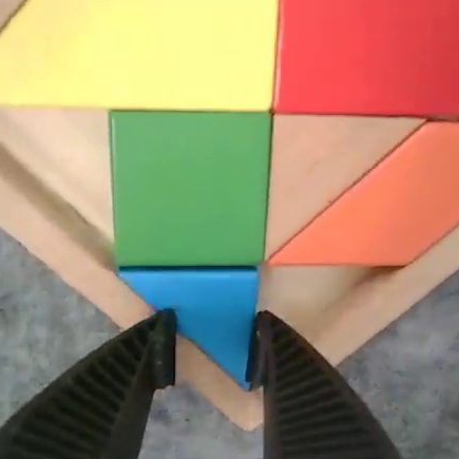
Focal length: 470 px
How far away does the blue triangle near (213,301) sit from the point where this was shot?
A. 7 inches
B. 5 inches
C. 2 inches
D. 3 inches
B
If I drew a straight line from the green square near (190,171) to the red triangle near (451,58), how long would it be?
A. 4 inches
B. 6 inches
C. 2 inches
D. 11 inches
C
Check whether the width of the green square is under 3 inches.
A. Yes
B. No
A
